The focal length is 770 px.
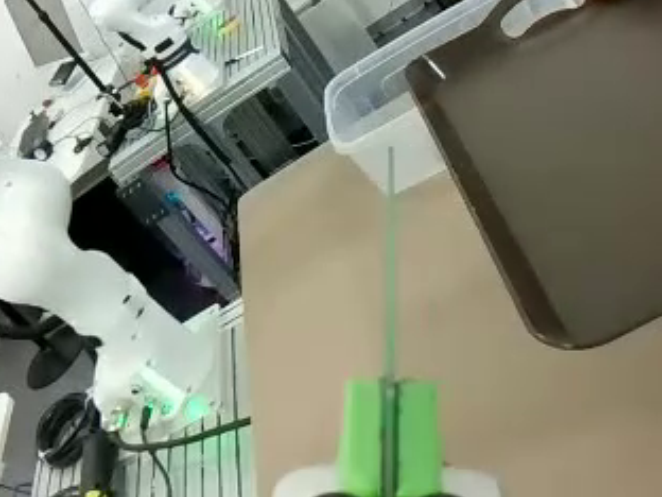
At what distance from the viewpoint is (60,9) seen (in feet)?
8.30

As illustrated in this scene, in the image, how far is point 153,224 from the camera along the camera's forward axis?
2137 mm

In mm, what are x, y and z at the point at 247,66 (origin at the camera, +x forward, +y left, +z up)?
(1979, 225, 479)

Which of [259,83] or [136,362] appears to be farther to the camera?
[259,83]

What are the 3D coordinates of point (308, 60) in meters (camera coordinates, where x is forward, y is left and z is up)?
(2.498, 0.078, 0.625)

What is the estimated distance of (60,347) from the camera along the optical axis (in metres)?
2.91

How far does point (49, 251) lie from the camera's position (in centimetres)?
92.4

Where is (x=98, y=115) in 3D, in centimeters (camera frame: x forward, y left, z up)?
(226.7, 72.2, 40.4)

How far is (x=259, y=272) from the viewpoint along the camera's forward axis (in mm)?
968

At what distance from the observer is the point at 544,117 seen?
0.56 metres

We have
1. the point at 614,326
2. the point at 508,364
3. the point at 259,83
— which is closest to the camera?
the point at 614,326

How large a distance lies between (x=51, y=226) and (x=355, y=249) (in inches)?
15.43

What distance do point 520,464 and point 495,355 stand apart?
118 millimetres

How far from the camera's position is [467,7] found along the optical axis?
0.94 metres

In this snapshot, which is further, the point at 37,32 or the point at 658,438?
the point at 37,32

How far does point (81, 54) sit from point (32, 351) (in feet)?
4.32

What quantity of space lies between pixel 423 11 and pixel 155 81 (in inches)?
60.66

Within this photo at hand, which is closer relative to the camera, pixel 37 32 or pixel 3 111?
pixel 37 32

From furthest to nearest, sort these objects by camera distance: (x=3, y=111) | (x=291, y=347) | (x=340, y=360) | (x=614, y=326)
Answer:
(x=3, y=111)
(x=291, y=347)
(x=340, y=360)
(x=614, y=326)

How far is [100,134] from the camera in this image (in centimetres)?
211.4

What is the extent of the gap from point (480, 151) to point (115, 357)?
672mm

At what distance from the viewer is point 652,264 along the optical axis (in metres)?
0.40

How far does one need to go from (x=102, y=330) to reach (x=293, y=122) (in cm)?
170.0
